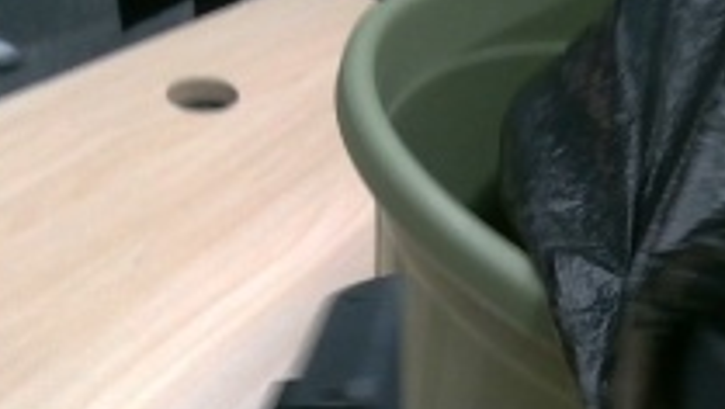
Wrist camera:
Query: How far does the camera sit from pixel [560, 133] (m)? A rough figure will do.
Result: About 0.14 meters
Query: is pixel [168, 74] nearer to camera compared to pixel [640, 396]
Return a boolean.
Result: False
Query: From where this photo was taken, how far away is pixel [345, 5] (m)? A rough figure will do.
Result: About 0.73 meters
